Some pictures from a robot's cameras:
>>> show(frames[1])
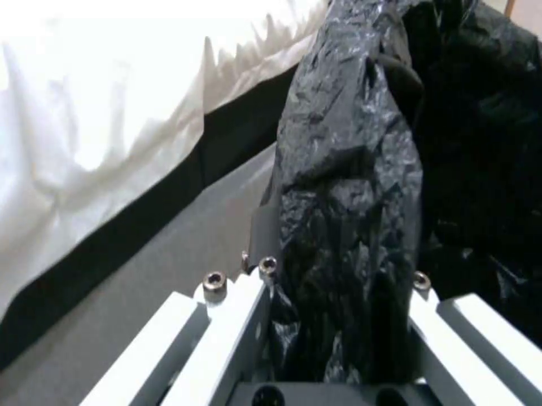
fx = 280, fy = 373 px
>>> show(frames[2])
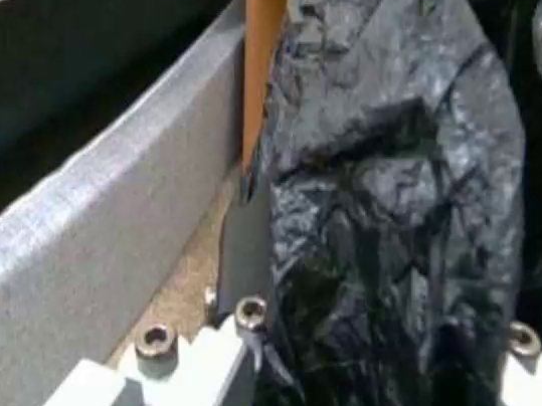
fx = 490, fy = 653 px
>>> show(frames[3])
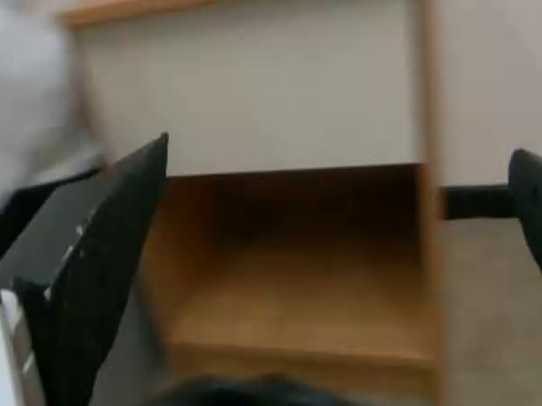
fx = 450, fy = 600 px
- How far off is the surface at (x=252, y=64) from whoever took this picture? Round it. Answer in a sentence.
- The surface at (x=252, y=64) appears at a camera distance of 43 cm.
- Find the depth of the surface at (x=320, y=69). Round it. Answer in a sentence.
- The surface at (x=320, y=69) has a depth from the camera of 41 cm.
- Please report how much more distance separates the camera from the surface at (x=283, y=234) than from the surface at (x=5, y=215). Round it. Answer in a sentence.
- With the surface at (x=5, y=215) set to zero depth, the surface at (x=283, y=234) sits at 29 cm.
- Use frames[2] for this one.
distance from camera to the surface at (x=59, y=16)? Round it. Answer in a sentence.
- Along the camera's viewing axis, the surface at (x=59, y=16) is 43 cm out.
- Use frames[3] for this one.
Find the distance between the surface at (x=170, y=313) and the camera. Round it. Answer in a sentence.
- The distance from the camera to the surface at (x=170, y=313) comes out to 67 cm.
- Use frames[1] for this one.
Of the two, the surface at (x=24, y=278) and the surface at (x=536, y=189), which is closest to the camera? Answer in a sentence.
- Weighing the surface at (x=24, y=278) against the surface at (x=536, y=189) for camera distance, the nearer is the surface at (x=536, y=189).
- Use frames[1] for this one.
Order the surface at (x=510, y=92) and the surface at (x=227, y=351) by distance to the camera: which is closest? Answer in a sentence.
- Checking the surface at (x=510, y=92) against the surface at (x=227, y=351), the one with less depth is the surface at (x=227, y=351).
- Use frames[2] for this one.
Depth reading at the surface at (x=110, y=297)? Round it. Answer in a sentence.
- The distance from the camera to the surface at (x=110, y=297) comes out to 51 cm.
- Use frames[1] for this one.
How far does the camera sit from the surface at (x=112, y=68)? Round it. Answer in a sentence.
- The surface at (x=112, y=68) is at a depth of 29 cm.
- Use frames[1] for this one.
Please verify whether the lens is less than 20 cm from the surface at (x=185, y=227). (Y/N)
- N
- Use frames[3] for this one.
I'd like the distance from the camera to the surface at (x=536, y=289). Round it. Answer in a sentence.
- In camera coordinates, the surface at (x=536, y=289) has a depth of 65 cm.
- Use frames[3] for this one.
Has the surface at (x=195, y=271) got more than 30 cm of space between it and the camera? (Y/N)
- Y
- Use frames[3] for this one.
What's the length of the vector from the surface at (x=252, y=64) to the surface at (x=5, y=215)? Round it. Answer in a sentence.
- The distance of the surface at (x=252, y=64) from the surface at (x=5, y=215) is about 29 cm.
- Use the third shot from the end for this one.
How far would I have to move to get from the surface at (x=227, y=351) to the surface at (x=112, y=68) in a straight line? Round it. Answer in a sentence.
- Going straight from the surface at (x=227, y=351) to the surface at (x=112, y=68) covers 30 cm.
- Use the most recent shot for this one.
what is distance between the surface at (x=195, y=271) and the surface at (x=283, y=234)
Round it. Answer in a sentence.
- Going straight from the surface at (x=195, y=271) to the surface at (x=283, y=234) covers 16 cm.
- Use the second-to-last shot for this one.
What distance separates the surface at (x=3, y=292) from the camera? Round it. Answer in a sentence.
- Judging by eye, the surface at (x=3, y=292) is 39 cm from the camera.
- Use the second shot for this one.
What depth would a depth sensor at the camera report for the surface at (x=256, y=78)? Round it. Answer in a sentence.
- The camera sees the surface at (x=256, y=78) at a depth of 67 cm.
